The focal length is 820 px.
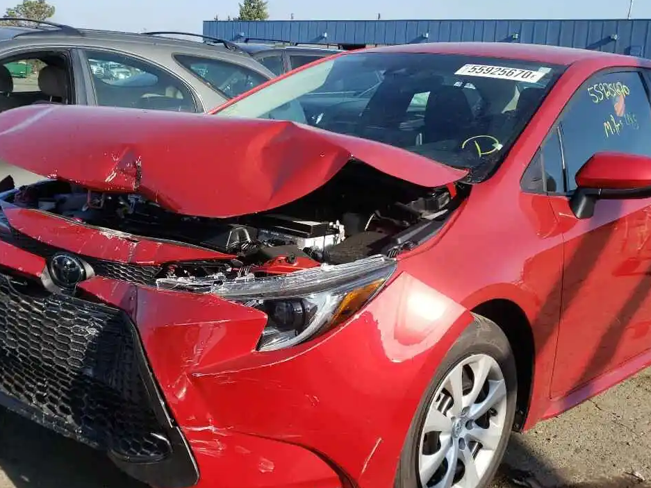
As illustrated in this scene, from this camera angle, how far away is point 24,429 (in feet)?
10.8

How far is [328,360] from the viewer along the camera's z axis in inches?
90.7

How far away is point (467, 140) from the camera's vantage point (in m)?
3.29

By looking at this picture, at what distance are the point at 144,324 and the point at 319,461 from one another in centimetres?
65

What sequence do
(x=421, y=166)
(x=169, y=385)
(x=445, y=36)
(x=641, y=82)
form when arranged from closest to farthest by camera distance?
(x=169, y=385), (x=421, y=166), (x=641, y=82), (x=445, y=36)

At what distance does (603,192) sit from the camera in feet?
10.5

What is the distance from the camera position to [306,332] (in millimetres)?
2334

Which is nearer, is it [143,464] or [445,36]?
[143,464]

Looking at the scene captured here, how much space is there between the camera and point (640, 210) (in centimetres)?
356

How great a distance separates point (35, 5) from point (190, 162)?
42.5 meters

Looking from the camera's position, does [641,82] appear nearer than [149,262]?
No

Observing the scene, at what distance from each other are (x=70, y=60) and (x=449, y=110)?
2.87 metres

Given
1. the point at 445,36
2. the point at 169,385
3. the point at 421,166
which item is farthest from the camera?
the point at 445,36

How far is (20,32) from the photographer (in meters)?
5.32

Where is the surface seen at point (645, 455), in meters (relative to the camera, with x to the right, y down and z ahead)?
(1.38, 0.92, 3.60)

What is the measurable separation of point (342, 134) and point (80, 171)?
1018 millimetres

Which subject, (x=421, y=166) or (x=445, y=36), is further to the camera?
(x=445, y=36)

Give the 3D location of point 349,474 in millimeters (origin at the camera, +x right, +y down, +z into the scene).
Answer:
(69, 685, 2422)

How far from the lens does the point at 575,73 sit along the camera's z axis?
11.7ft

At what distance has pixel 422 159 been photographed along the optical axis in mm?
2852

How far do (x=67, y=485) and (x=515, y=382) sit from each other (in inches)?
66.2

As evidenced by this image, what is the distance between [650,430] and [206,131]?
251cm

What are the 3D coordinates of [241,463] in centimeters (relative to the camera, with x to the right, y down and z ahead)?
(-24, 63, 232)
